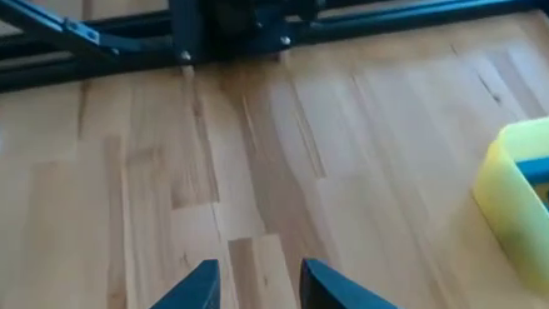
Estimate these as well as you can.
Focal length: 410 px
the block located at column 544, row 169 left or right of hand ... Right.
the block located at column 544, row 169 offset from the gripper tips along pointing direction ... 22.9 centimetres.
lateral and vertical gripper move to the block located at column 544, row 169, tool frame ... 25.6 centimetres to the right and 3.4 centimetres down.
